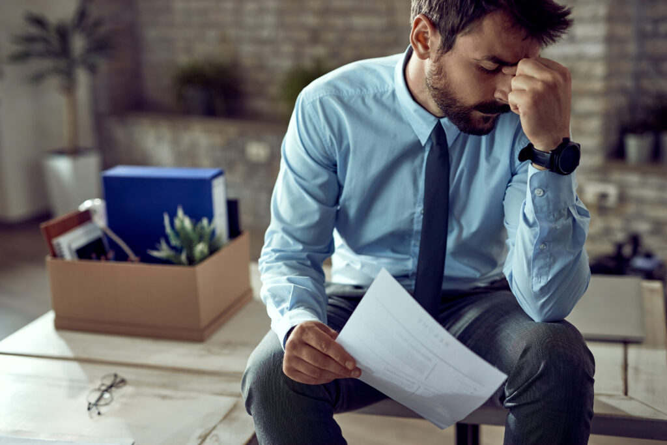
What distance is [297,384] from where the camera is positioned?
1008mm

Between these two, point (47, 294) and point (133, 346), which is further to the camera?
point (47, 294)

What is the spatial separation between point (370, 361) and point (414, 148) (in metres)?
0.47

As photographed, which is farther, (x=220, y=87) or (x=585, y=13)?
(x=220, y=87)

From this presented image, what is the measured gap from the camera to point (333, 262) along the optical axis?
4.73ft

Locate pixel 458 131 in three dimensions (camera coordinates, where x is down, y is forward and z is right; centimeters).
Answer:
(-18, 126, 24)

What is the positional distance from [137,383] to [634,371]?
93 centimetres

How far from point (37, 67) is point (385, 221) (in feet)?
11.2

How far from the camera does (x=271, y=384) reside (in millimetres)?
1011

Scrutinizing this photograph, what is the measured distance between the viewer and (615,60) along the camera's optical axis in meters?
3.10

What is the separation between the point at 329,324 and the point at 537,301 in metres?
0.37

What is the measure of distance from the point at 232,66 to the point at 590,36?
7.31 feet

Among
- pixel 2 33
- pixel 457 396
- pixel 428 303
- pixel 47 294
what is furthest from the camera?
pixel 2 33

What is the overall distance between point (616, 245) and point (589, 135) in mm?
762

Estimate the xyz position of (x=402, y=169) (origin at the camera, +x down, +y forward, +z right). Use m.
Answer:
(-0.10, 1.28, 0.13)

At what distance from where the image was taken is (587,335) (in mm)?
1342

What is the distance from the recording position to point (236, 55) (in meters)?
4.28

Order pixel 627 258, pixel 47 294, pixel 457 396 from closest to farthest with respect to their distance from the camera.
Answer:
pixel 457 396
pixel 627 258
pixel 47 294

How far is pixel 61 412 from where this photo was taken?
1.14 metres

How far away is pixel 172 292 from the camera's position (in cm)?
137

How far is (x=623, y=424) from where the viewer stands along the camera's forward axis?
1098mm

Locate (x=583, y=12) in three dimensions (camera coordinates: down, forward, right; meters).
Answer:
(-0.96, 3.02, 1.15)

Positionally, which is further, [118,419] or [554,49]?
[554,49]
